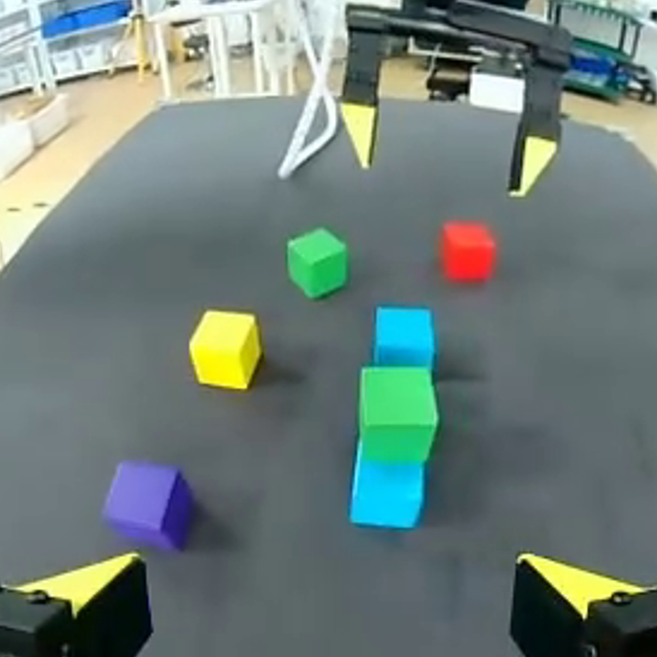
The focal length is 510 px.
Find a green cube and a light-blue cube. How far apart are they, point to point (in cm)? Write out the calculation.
Green cube: at (399, 416), depth ≈ 20.1 cm
Light-blue cube: at (389, 487), depth ≈ 21.3 cm
Difference across the image ≈ 3.2 cm
Depth difference = 21.3 - 20.1 = 1.2 cm
Distance = sqrt(difference across the image^2 + depth difference^2) = sqrt(3.2^2 + 1.2^2) = 3.4 cm
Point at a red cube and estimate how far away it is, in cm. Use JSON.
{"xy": [468, 248], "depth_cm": 33.1}
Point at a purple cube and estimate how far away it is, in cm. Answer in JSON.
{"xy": [149, 509], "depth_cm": 20.3}
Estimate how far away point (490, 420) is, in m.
0.272
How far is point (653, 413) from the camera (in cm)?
27.4
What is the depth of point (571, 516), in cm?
23.3
